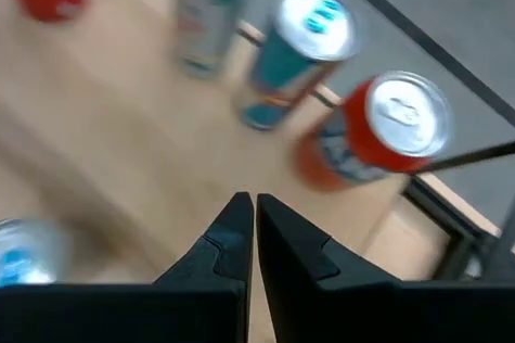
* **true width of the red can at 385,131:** 5.9 centimeters
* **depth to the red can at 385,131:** 20.4 centimeters
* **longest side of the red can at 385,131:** 12.1 centimeters
